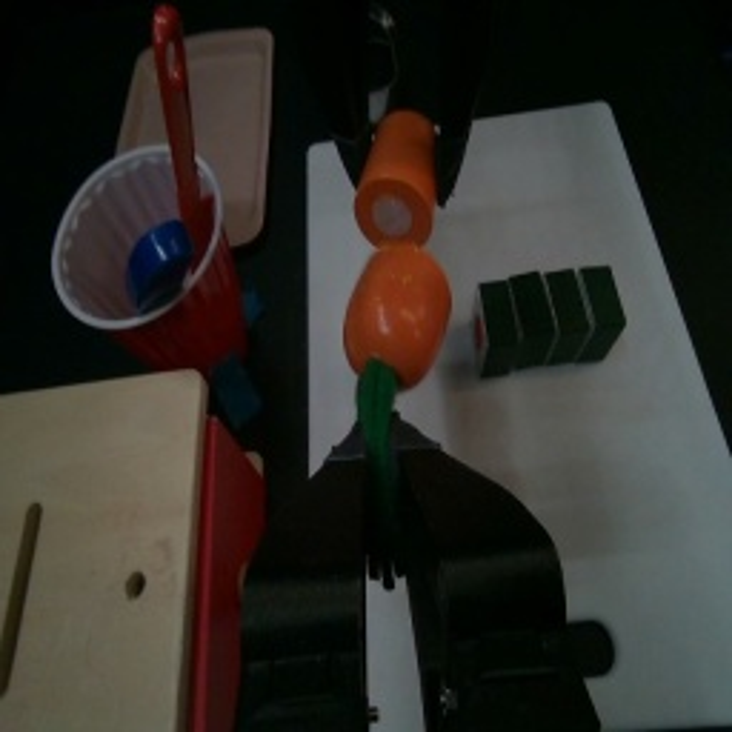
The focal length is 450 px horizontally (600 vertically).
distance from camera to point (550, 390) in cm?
Roughly 30.4 cm from the viewpoint.
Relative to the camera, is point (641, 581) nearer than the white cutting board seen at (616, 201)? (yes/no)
Yes
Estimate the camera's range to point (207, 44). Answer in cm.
About 46.4 cm from the camera.
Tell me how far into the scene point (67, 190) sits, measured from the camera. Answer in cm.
Around 41.5 cm.
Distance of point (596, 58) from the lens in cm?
41.5 cm, roughly.
